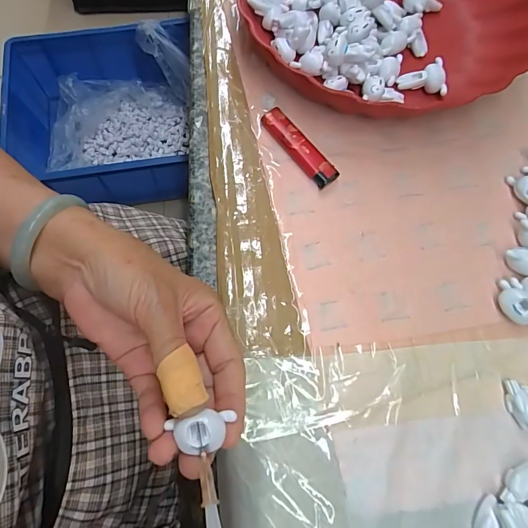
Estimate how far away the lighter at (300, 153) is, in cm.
29.6
